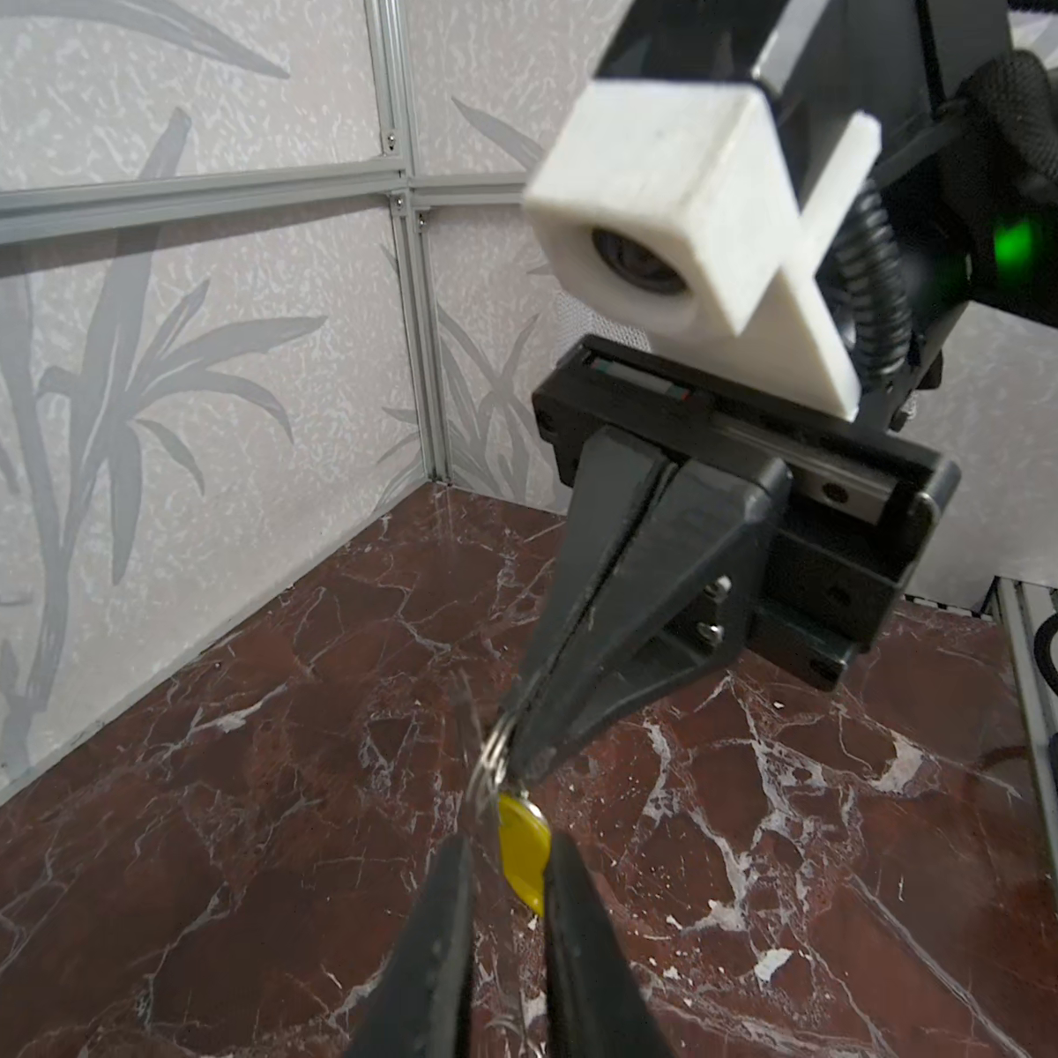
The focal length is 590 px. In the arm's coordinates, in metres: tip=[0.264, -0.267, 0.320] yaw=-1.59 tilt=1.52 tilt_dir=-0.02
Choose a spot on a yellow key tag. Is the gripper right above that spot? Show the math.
Yellow key tag: at (525, 835)
Where the gripper would land: below the picture
Offset right in the picture ≈ 0.003 m
Offset up in the picture ≈ 0.025 m
Picture right, in the arm's axes = (cos(yaw), sin(yaw)) = (cos(-1.59), sin(-1.59)) = (-0.019, -1.000)
Picture up, in the arm's axes = (-sin(yaw), cos(yaw)) = (1.000, -0.019)
Move = offset right × picture right + offset up × picture up = 0.003 × (-0.019, -1.000) + 0.025 × (1.000, -0.019) = (0.025, -0.003) m
New position = tip + move = (0.264, -0.267) + (0.025, -0.003) = (0.289, -0.270) m
Length of the move = √(0.025² + (-0.003)²) = 0.025 m
Lined up (within 0.02 m)? 0.025 ≥ 0.02, so no
